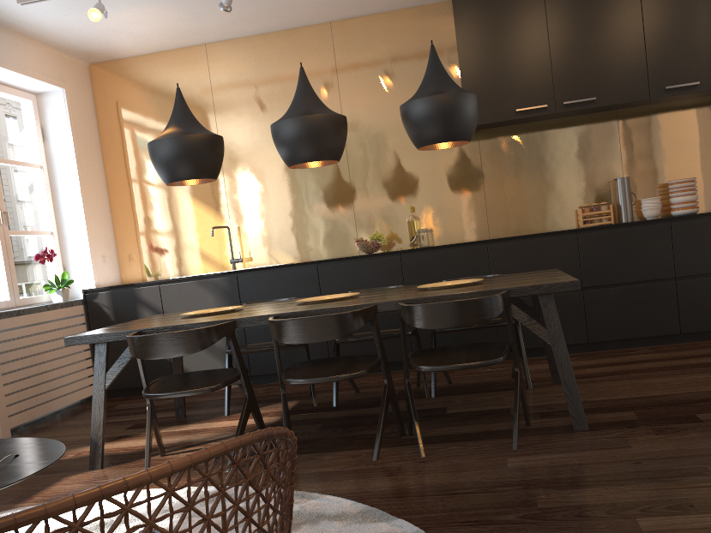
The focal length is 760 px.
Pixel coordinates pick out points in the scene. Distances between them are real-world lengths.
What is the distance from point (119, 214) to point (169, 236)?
49 cm

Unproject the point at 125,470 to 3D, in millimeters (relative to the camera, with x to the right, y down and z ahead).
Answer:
(-1124, 1000, 3673)

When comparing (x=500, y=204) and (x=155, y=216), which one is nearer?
(x=500, y=204)

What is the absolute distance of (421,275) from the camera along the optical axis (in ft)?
18.1

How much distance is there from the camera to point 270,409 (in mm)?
4764

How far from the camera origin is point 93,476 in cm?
365

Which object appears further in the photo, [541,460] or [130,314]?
[130,314]

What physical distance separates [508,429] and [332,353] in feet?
7.60

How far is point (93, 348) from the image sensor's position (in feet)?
19.7

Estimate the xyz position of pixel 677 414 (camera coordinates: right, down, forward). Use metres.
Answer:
(1.48, 0.68, 3.43)

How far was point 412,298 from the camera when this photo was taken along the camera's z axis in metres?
3.48

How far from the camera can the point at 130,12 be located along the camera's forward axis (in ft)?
18.1

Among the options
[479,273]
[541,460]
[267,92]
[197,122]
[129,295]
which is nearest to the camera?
[541,460]

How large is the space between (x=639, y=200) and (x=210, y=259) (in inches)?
139

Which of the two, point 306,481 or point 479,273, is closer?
point 306,481

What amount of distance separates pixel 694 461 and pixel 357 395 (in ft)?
8.03

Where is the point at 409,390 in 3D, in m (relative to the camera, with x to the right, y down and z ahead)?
(0.25, 0.57, 3.48)

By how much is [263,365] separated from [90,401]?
4.79 feet

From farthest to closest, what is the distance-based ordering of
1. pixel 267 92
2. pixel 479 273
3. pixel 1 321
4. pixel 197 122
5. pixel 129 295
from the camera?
pixel 267 92, pixel 129 295, pixel 479 273, pixel 1 321, pixel 197 122

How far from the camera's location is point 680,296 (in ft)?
17.2

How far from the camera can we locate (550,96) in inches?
218

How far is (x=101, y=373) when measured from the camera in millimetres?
3815

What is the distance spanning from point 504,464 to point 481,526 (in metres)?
0.65
